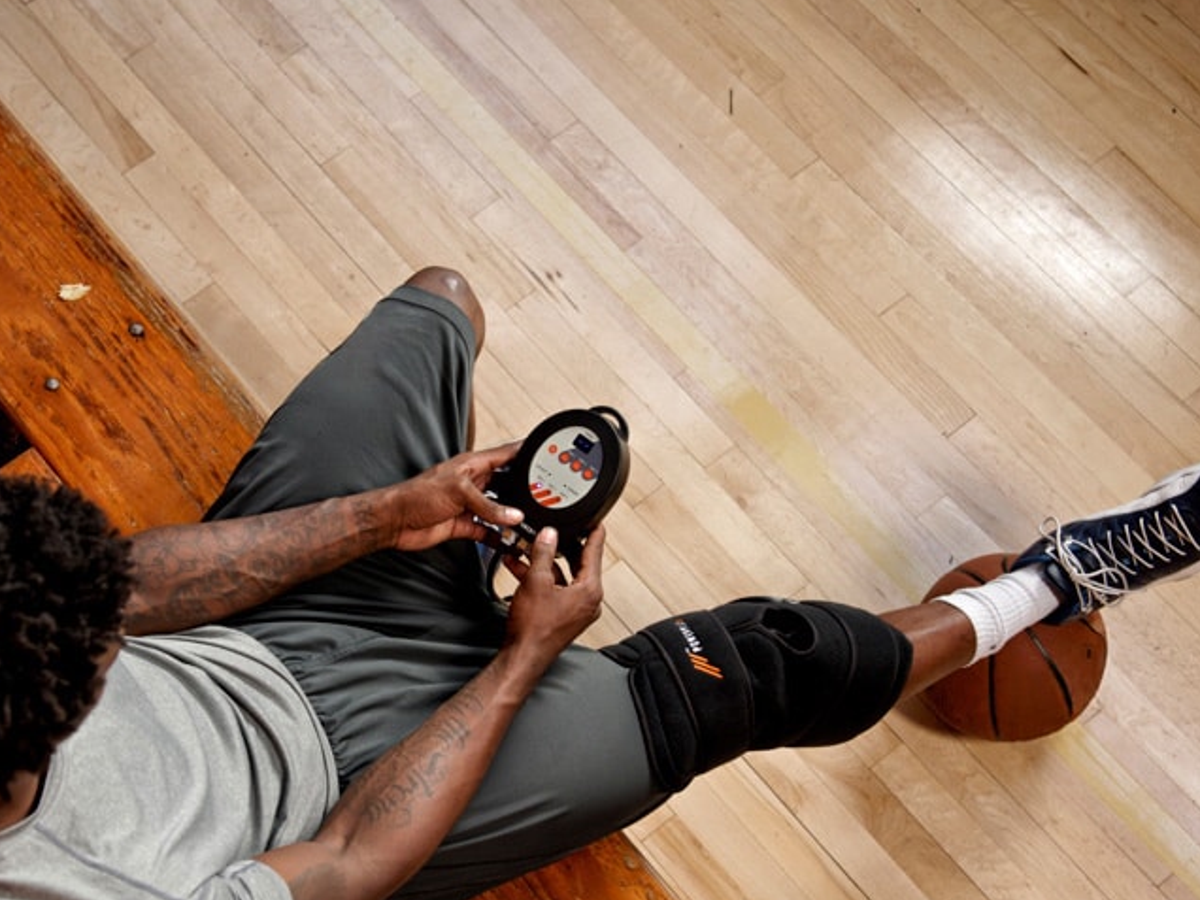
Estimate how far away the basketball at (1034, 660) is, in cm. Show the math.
Opposite edges: (918, 696), (1096, 695)
Actual span ≈ 24.6 cm
Apparent span = √((1096 - 918)² + (696 - 695)²) = 178 px
Focal length ≈ 1400 px
Distance = focal length × actual span / apparent span = 1400 × 24.6 / 178 = 193.5 cm
